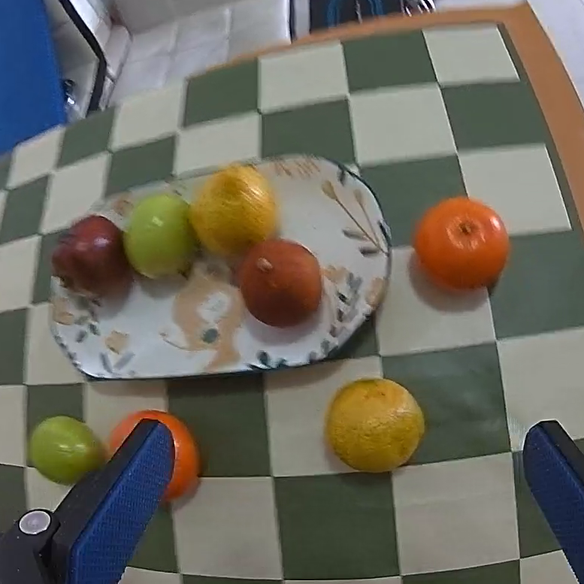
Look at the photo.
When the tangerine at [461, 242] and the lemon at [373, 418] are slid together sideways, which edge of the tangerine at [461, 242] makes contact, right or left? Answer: Left.
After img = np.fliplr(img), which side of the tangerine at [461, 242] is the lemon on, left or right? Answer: Right.
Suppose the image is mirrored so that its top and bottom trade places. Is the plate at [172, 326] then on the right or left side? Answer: Left.
